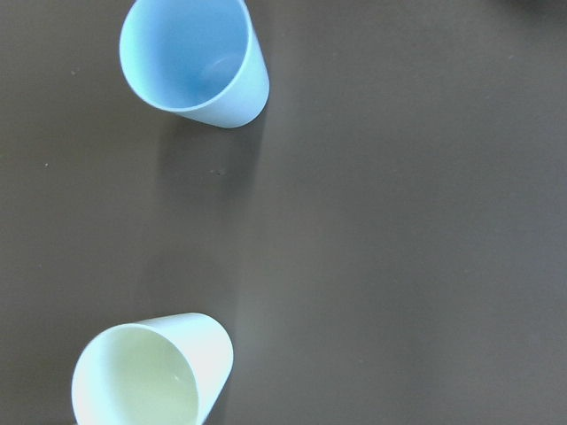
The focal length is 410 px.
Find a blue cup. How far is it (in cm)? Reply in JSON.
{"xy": [191, 59], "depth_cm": 28.4}
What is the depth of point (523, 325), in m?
0.260
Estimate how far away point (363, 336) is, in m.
0.280
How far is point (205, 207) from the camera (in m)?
0.307
